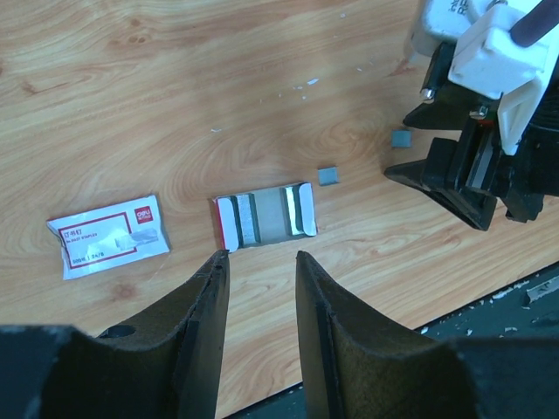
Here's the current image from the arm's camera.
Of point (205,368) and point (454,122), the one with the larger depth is point (454,122).
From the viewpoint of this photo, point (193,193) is twenty-six centimetres away.
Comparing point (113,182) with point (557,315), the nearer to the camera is point (113,182).
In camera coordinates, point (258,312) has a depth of twenty-eight centimetres.
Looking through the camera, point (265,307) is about twenty-eight centimetres away.
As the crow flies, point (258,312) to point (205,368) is twenty centimetres.
